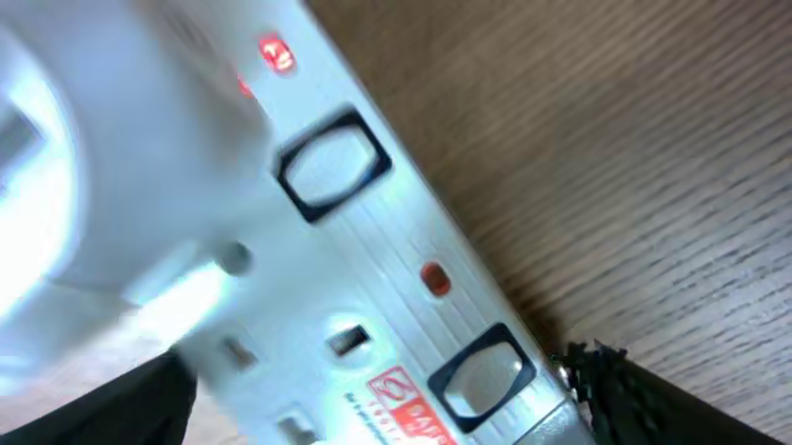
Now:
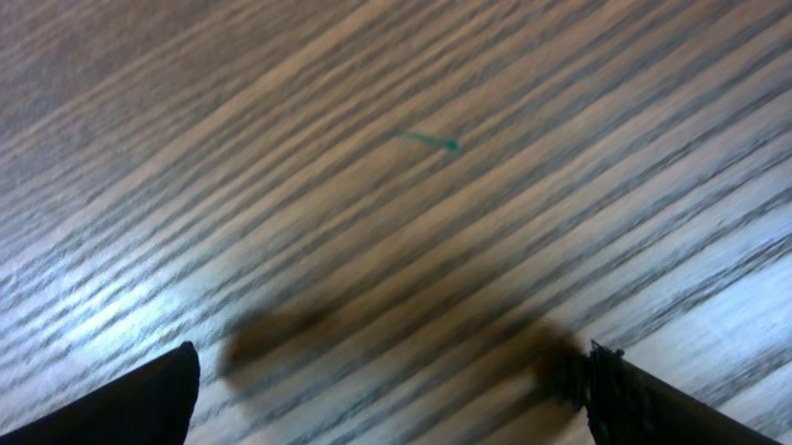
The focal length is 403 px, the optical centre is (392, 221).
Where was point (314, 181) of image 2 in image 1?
out of view
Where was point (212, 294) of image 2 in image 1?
out of view
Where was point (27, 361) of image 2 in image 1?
out of view
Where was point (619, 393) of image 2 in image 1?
on the gripper
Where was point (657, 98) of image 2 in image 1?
out of view
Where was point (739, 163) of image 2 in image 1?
out of view
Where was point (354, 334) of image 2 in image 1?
out of view
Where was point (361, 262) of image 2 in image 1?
out of view
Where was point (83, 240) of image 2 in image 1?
out of view
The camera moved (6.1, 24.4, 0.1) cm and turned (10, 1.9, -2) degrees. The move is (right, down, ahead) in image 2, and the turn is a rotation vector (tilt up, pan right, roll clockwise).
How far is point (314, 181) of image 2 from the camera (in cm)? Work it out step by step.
Match in image 1: out of view, so can't triangulate
Estimated depth ≈ 10.2 cm
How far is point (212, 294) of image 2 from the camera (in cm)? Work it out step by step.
Match in image 1: out of view, so can't triangulate
Estimated depth ≈ 10.4 cm
